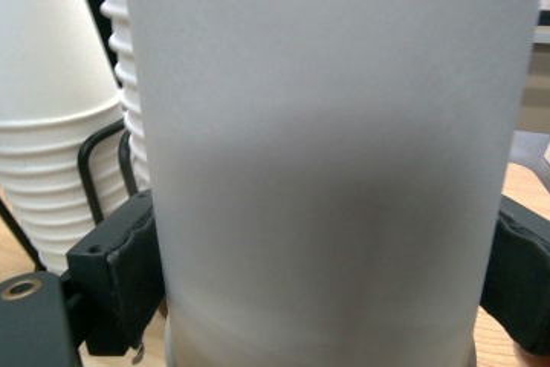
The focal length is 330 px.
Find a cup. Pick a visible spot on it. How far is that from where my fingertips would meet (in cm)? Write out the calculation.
Where the fingertips would meet: pixel (312, 208), depth ≈ 11.2 cm
Cup: pixel (330, 175), depth ≈ 4.3 cm
Ahead = object depth - fingertip depth = 4.3 - 11.2 = -6.9 cm
Right of the fingertips ≈ -0.3 cm
Down from the fingertips ≈ -0.9 cm
Total distance = √(ahead² + right² + down²) = √((-6.9)² + (-0.3)² + (-0.9)²) = 7.0 cm
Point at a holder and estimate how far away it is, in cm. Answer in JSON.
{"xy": [86, 170], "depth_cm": 19.9}
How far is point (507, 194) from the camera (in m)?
0.386
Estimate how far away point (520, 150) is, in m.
2.074
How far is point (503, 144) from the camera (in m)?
0.050
